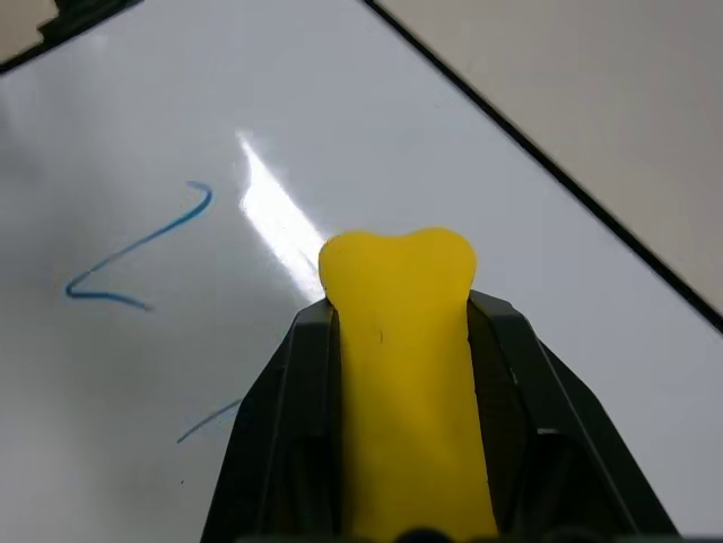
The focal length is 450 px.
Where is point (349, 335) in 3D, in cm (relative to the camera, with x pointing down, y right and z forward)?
(1.3, -0.1, 8.7)

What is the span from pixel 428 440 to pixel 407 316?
0.93 inches

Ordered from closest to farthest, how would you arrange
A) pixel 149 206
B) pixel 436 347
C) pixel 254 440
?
pixel 254 440
pixel 436 347
pixel 149 206

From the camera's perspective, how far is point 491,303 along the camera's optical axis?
88 millimetres

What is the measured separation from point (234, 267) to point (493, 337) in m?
0.10

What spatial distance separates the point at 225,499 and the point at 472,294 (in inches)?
2.44

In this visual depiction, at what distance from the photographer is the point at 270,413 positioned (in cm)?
6.5

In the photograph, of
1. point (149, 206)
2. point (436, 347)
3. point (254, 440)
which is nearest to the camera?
point (254, 440)

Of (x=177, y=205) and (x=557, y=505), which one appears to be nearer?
(x=557, y=505)

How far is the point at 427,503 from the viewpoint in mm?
74

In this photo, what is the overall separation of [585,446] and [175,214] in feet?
0.45

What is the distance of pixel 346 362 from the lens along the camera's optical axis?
8.4cm

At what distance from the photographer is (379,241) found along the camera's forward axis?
98 millimetres

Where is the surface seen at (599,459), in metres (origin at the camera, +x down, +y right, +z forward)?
(0.025, 0.032, 0.059)

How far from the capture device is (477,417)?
8.1 cm

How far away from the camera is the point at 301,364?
69mm

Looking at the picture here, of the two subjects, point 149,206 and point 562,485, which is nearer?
point 562,485

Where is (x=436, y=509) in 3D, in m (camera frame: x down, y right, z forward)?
(0.040, 0.013, 0.074)

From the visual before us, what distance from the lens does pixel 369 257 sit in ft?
0.31

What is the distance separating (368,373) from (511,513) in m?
0.03

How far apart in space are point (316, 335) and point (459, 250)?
4.0cm

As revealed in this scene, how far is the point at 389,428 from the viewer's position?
0.08m

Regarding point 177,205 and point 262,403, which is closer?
point 262,403
